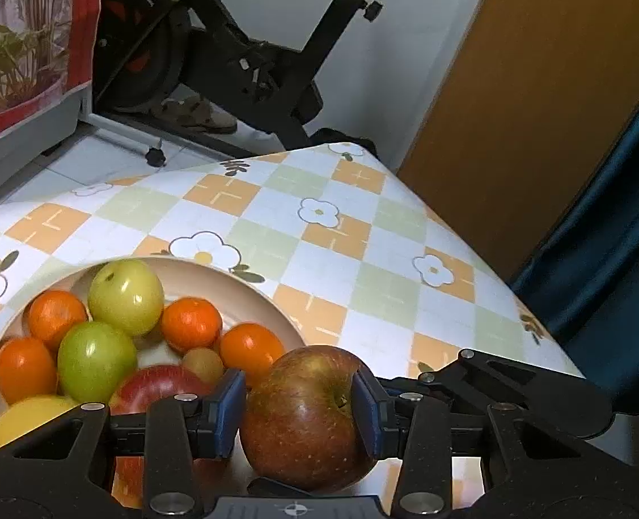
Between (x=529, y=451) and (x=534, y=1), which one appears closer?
(x=529, y=451)

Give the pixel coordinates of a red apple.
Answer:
[161, 386]

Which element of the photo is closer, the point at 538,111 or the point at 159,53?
the point at 538,111

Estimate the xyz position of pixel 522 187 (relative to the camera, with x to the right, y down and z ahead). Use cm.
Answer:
(37.0, -13.4, 70.6)

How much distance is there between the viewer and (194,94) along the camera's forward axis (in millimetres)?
1265

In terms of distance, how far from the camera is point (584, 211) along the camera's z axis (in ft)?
2.217

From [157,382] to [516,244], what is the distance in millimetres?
768

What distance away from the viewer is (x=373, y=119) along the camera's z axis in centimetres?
131.7

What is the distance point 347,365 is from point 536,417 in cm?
8.1

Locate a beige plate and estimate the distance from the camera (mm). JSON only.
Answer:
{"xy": [271, 307], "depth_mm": 267}

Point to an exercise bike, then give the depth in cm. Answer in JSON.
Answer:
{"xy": [246, 43], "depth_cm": 87.4}

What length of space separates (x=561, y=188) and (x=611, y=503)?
0.760 meters

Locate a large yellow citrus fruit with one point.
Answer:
(28,420)

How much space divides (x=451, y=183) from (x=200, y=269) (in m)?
0.595

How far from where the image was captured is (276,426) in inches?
5.35

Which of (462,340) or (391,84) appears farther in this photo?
(391,84)

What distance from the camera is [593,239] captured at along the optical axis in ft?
2.261

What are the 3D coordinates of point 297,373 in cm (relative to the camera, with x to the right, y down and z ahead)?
(-0.8, 4.0, 14.8)

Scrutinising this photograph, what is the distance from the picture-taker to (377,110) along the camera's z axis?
1.296 m

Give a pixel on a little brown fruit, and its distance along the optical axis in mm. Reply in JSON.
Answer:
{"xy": [203, 364], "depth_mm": 205}

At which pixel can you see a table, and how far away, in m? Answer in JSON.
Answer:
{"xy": [351, 242], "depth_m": 0.378}

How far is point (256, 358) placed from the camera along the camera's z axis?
23.1 cm

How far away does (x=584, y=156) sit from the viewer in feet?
2.049
